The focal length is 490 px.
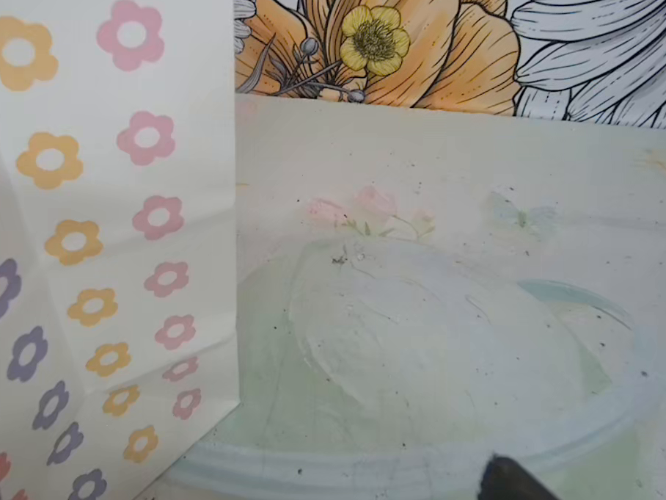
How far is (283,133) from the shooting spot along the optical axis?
382 mm

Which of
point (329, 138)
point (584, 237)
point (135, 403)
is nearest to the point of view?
point (135, 403)

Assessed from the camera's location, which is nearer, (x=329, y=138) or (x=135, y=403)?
(x=135, y=403)

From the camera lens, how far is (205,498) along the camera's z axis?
19.4 cm

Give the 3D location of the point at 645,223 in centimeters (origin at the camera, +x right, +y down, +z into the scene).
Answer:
(19.7, -1.9, 36.5)

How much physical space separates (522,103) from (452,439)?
0.34 m

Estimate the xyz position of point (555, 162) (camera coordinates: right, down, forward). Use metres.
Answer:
(0.161, -0.064, 0.404)

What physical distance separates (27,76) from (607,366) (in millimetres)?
280

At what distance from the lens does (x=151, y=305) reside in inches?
5.74

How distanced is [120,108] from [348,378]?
172mm

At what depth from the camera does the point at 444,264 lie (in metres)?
0.31

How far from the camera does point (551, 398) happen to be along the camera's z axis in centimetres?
25.6

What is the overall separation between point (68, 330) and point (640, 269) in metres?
0.32

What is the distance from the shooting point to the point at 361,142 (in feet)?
1.27

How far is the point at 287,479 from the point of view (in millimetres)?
205

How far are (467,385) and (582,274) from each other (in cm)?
11.6

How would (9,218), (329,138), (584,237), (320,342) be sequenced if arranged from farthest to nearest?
(329,138) → (584,237) → (320,342) → (9,218)

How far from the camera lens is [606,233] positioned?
0.35m

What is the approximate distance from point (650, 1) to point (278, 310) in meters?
0.38

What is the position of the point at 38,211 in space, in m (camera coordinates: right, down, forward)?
(-0.067, -0.008, 0.102)

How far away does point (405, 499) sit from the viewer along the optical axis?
210 millimetres

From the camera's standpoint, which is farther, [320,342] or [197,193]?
[320,342]
